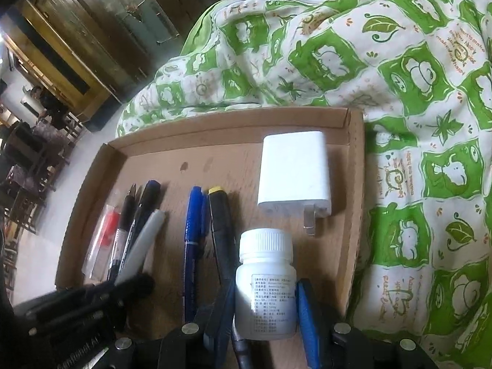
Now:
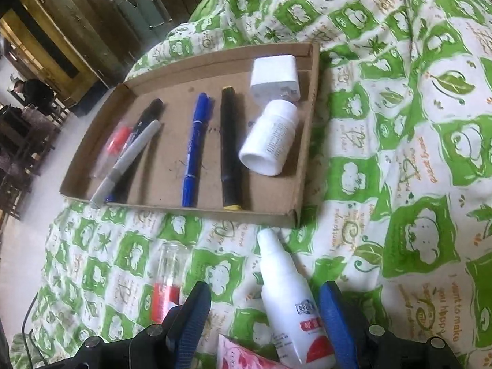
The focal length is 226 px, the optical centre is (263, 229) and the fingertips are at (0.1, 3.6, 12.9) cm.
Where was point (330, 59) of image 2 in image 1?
[374, 134]
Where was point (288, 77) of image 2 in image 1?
[315, 186]
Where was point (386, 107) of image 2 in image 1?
[449, 250]
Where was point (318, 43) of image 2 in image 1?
[359, 111]
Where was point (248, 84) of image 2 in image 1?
[258, 171]
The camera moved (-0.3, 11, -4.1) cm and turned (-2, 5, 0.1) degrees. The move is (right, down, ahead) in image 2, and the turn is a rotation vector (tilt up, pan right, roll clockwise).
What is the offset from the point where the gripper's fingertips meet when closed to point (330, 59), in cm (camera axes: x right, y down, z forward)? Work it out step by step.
Match in image 1: (374, 134)
Lens distortion: too large to triangulate
Estimated depth ~ 18.7 cm
Right of the camera ~ 7.3 cm
Down from the camera ~ -18.6 cm
From the fingertips = (right, down, depth) - fingertips = (7.3, -18.6, 18.7) - (0.1, 3.6, 12.9) = (7.2, -22.2, 5.8) cm
Would the fingertips close on that exact spot? no
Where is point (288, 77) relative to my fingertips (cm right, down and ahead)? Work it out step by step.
Match in image 1: (315, 186)
Lens distortion: too large to triangulate
Estimated depth ~ 16.9 cm
Right of the camera ~ 2.2 cm
Down from the camera ~ -13.6 cm
From the fingertips = (right, down, depth) - fingertips = (2.2, -13.6, 16.9) - (0.1, 3.6, 12.9) = (2.1, -17.2, 4.0) cm
Would the fingertips close on that exact spot? no
